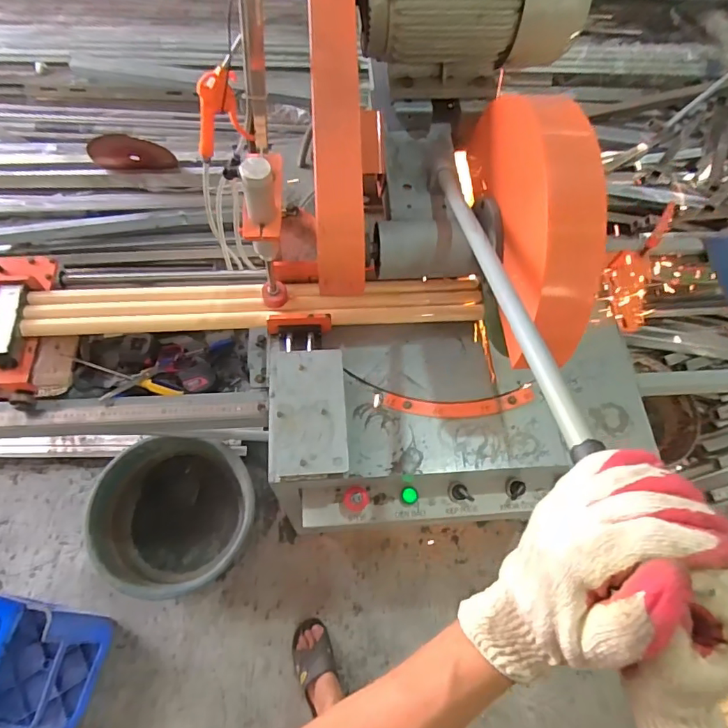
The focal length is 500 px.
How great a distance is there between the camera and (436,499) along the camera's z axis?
0.85 m

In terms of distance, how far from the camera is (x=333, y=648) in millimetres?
1294

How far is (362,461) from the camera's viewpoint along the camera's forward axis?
78.0 centimetres

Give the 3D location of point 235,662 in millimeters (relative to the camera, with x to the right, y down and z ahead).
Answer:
(-324, 752, 1262)

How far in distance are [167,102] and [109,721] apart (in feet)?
6.73

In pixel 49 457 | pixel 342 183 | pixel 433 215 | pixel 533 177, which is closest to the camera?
pixel 533 177

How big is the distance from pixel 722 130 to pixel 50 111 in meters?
2.61

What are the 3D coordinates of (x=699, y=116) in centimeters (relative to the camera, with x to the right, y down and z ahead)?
(128.0, -94.4, 191.5)

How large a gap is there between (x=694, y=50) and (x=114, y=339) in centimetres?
256.9

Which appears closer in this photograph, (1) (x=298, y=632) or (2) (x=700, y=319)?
(1) (x=298, y=632)

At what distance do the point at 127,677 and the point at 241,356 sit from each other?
90.6 centimetres

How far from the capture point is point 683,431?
4.445 feet

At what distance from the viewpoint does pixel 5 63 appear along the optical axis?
6.888ft

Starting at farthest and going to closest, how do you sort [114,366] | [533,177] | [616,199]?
[616,199] > [114,366] > [533,177]

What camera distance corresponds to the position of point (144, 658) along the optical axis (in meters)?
1.26

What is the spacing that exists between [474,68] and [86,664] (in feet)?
5.13

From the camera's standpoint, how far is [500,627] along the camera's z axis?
0.32 m

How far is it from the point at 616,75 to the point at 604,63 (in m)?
0.08

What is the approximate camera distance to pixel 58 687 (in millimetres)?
1201

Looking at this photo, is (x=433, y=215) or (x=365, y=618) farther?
(x=365, y=618)

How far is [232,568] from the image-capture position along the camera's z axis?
135.5 cm

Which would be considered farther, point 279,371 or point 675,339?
point 675,339

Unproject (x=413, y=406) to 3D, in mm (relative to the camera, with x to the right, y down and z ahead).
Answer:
(82, 69, 820)
